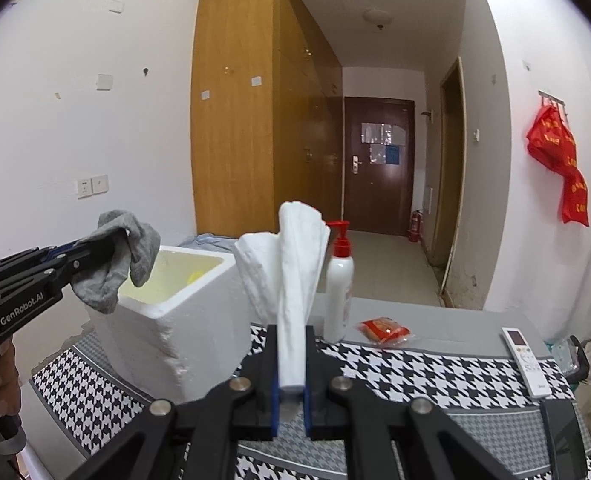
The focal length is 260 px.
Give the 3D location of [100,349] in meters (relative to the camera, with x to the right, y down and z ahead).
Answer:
(-0.363, 0.193, 0.354)

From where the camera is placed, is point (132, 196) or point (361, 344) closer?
point (361, 344)

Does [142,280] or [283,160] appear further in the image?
[283,160]

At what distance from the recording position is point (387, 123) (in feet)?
10.911

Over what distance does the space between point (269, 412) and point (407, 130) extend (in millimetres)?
3923

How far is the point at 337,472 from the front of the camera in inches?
7.41

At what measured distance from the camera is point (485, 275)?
46.27 inches

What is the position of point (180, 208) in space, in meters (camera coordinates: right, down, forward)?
(-0.729, -0.216, 1.546)

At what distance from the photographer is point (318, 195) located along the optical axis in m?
2.501

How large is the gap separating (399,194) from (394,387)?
364.0cm

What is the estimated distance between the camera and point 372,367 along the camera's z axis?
35.0cm

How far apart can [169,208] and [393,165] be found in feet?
10.115

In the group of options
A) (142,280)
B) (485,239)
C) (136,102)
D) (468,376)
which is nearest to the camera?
(142,280)

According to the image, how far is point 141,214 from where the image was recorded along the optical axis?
1.248 metres

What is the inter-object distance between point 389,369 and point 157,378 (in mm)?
325

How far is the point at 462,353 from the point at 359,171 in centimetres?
357.4

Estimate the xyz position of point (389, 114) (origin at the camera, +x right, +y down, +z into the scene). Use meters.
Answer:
(1.336, -1.821, 3.276)

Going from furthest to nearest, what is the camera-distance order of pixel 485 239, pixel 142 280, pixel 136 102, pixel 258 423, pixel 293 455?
pixel 485 239, pixel 136 102, pixel 293 455, pixel 142 280, pixel 258 423

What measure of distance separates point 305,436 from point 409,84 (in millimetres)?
4092

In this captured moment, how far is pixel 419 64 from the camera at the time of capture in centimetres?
269.4

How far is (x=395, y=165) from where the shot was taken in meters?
3.461

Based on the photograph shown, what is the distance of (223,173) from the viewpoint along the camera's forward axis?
154.6 cm

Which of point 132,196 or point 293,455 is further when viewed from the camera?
point 132,196
